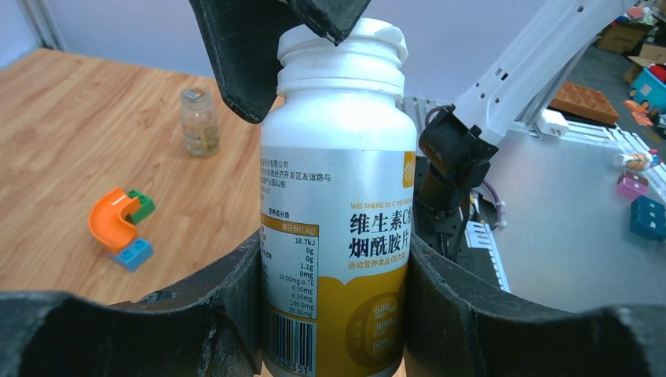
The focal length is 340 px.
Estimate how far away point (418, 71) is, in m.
0.704
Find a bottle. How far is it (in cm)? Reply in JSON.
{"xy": [338, 137], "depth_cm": 8.9}
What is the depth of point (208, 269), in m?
0.094
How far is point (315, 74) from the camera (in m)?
0.093
